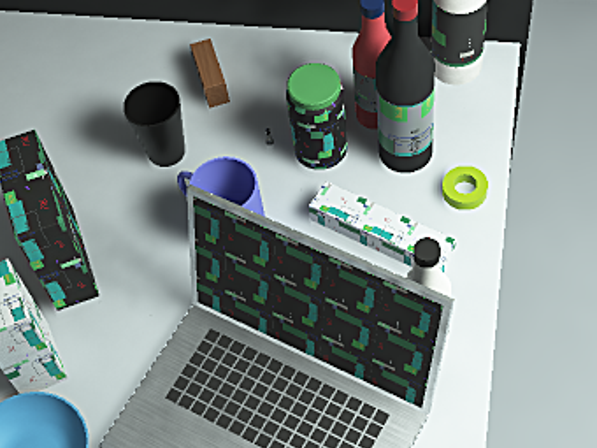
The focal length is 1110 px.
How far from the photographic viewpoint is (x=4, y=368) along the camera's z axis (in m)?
1.363

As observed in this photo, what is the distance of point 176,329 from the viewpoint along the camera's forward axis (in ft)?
4.790

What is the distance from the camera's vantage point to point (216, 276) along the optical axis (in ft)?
4.625

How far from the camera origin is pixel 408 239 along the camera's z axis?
4.826ft

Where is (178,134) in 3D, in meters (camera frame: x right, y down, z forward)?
(-0.169, -0.125, 1.566)

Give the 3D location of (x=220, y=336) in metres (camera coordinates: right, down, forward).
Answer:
(-0.102, 0.147, 1.448)

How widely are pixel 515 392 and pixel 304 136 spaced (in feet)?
2.615

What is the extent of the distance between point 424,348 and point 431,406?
110mm

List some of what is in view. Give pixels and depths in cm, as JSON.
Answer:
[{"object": "laptop", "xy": [285, 385], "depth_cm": 140.2}, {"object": "box", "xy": [44, 220], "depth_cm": 135.3}]

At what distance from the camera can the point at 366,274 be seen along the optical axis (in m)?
1.259

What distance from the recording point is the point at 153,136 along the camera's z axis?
1538mm

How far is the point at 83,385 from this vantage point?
1440mm

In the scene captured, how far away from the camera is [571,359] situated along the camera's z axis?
2090 mm

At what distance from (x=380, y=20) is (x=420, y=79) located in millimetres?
102
